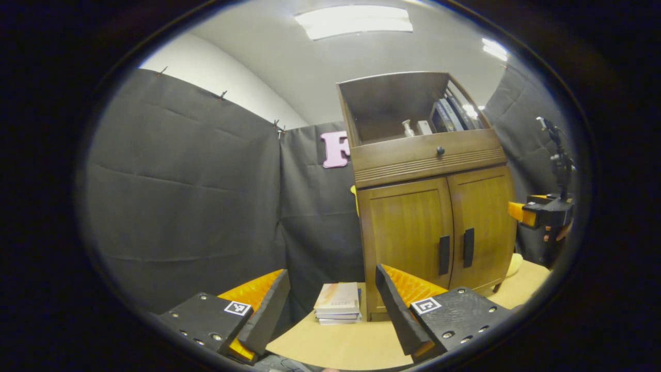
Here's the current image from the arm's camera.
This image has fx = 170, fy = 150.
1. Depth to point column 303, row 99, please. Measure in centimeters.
231.5 centimeters.
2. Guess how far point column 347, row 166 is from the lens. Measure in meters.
1.265 meters.
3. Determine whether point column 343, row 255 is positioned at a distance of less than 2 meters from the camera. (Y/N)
Y.
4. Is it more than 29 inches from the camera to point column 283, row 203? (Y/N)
Y.
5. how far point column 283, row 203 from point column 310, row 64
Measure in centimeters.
204.6 centimeters.
